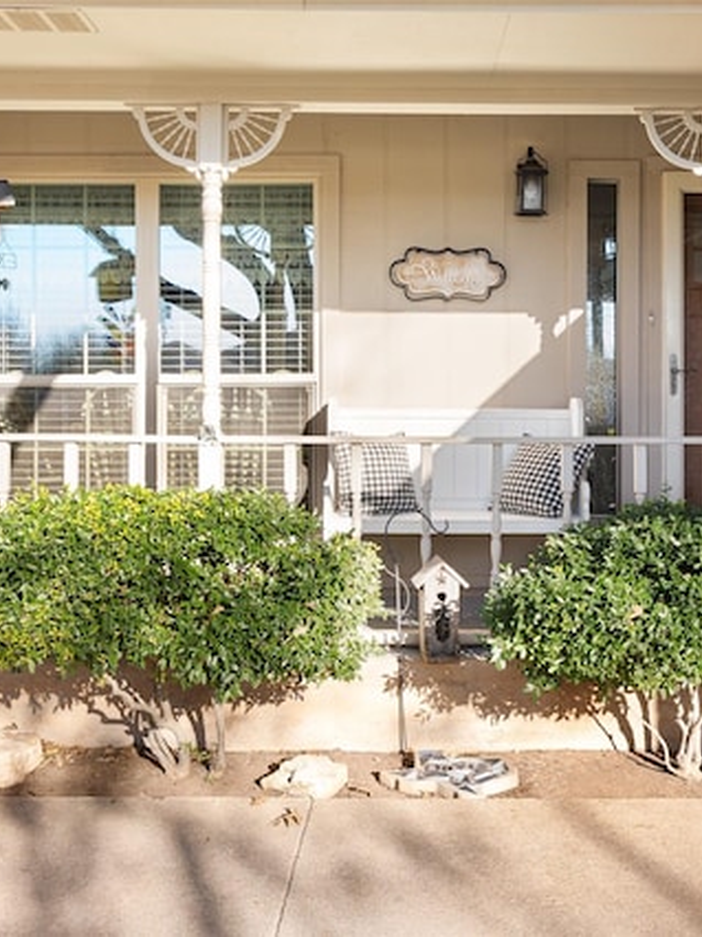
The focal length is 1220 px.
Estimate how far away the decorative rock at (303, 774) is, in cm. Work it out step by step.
Edges: (261, 777), (346, 787)
Real size ~ 30.9 cm
Apparent size = sqrt((346 - 261)**2 + (787 - 777)**2) = 86 px
Depth = focal length * real size / apparent size = 1220 * 30.9 / 86 = 438.3 cm
